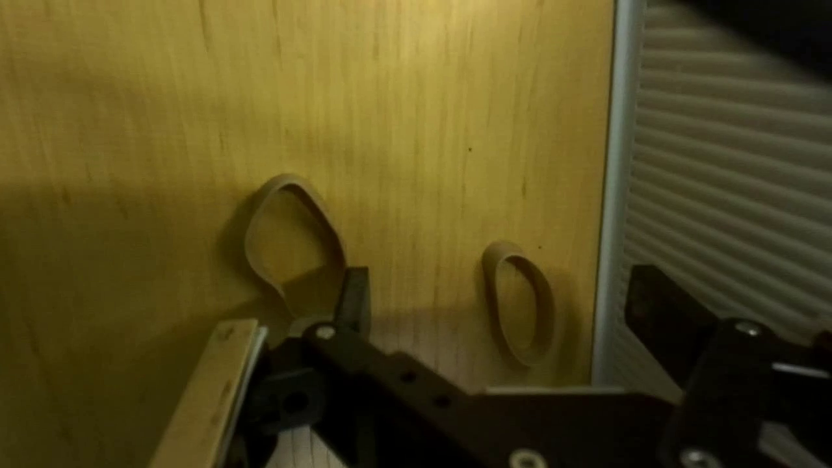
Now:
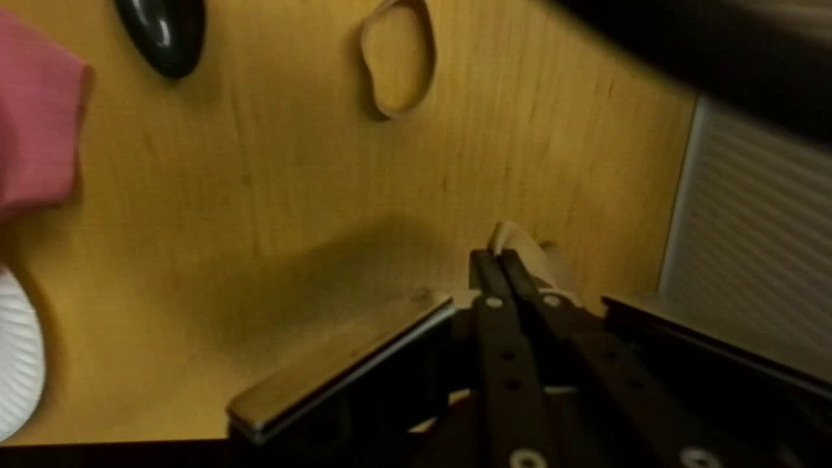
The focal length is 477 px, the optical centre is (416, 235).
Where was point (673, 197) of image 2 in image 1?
[591, 358]
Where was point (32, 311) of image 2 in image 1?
out of view
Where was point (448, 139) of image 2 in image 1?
hidden
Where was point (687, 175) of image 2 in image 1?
[604, 342]
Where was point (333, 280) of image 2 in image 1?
out of view
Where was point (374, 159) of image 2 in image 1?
hidden
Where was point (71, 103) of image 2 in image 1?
out of view
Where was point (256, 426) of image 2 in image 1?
on the gripper
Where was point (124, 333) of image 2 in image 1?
out of view
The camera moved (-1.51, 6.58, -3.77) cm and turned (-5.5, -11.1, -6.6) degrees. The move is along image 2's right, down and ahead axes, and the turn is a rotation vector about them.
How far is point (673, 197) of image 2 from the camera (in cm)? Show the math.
In image 1: (591, 358)
Lens distortion: small
Corrected for the turn = (591, 358) rotated by (5.5, 11.1, 6.6) degrees = (685, 345)
Shift in y = 345 - 197 = 148 px
Pixels from centre = 345 - 235 = 110 px
Depth = (focal length * move down - pixels from centre * move ahead) / shift = (477 * 6.58 - 110 * (-3.77)) / 148 = (3138.66 - (-414.7)) / 148 = 3553.36 / 148 = 24.0 cm
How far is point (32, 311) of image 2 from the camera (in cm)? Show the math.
In image 1: out of view, so can't triangulate
Depth by eye ~ 25.6 cm
